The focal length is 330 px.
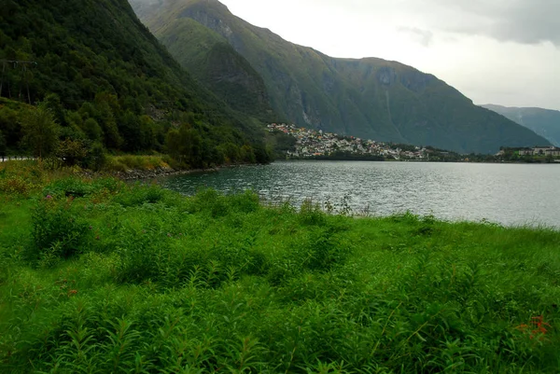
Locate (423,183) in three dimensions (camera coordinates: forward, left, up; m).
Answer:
(71.62, -30.98, 0.81)

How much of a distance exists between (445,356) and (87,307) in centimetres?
461

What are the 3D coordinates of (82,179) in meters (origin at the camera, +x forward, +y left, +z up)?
(22.28, 13.28, 0.50)

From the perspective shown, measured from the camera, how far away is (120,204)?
16219 mm

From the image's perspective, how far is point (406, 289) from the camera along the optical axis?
17.0 feet

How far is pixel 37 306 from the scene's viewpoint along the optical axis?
529 centimetres

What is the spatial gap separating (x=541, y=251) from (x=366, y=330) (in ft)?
29.4

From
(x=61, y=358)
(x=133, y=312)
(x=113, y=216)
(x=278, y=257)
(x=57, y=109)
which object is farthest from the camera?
(x=57, y=109)

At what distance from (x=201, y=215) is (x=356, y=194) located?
1395 inches

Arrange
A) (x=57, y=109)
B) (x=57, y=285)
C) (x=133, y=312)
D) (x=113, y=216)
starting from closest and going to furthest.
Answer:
(x=133, y=312) → (x=57, y=285) → (x=113, y=216) → (x=57, y=109)

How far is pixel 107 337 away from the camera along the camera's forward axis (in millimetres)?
3953

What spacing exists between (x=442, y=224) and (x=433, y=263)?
380 inches

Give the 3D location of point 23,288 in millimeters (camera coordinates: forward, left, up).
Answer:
(6020, 4657, -1849)

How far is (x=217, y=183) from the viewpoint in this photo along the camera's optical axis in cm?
5591

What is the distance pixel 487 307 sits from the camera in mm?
5199

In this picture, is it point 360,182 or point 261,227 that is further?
point 360,182

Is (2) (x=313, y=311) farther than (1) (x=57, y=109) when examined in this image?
No

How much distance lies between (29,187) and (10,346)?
1568cm

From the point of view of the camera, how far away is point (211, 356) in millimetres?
3512

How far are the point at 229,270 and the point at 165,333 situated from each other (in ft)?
9.69

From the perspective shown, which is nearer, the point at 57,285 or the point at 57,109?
the point at 57,285

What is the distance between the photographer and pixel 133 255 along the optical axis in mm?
7023

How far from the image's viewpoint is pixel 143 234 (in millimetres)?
8688
